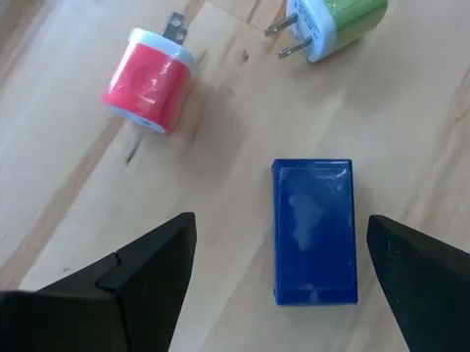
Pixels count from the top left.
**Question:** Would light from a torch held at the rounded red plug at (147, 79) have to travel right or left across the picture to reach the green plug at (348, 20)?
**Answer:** right

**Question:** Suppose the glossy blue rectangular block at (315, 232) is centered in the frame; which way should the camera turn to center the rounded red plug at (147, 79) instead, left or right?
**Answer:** left

